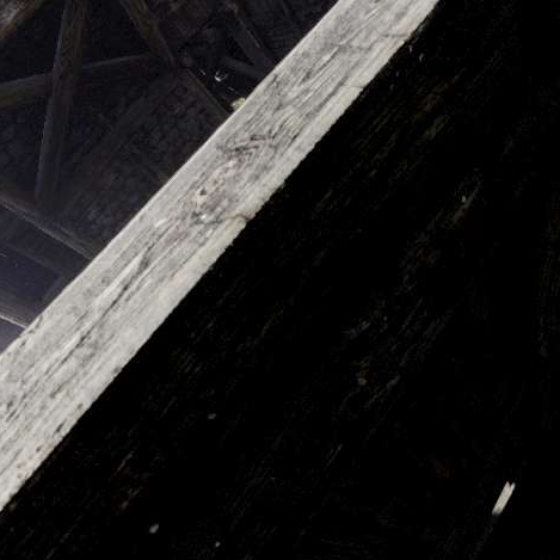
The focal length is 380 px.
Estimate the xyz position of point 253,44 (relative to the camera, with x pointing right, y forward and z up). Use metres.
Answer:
(-0.73, 10.78, 6.76)

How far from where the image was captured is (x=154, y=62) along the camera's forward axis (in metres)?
9.08

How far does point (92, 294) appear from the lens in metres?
0.76

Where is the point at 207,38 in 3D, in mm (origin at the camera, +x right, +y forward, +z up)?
(-1896, 9963, 6362)

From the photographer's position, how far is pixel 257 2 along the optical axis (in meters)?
14.8

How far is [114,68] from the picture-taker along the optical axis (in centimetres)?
836

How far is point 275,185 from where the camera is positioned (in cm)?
62

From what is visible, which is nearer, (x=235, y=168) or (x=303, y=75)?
(x=235, y=168)

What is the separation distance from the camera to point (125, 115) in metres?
9.34

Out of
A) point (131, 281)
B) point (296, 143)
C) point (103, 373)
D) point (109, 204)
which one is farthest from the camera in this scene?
point (109, 204)

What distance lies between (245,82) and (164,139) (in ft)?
26.5

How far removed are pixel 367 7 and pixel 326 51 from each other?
0.15 metres

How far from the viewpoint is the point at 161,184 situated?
1031cm

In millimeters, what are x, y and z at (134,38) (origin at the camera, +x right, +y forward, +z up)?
(-3396, 8988, 5676)

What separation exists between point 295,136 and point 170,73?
34.5 ft

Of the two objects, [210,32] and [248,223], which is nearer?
[248,223]

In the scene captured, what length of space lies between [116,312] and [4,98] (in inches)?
334

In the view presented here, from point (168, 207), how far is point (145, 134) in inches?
401

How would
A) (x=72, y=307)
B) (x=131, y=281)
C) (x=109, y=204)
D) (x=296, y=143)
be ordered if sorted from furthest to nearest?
1. (x=109, y=204)
2. (x=72, y=307)
3. (x=131, y=281)
4. (x=296, y=143)

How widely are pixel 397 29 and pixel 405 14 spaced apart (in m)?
0.05

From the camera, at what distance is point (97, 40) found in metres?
8.61

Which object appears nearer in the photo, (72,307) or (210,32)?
(72,307)

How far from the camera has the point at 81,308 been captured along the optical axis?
75 centimetres
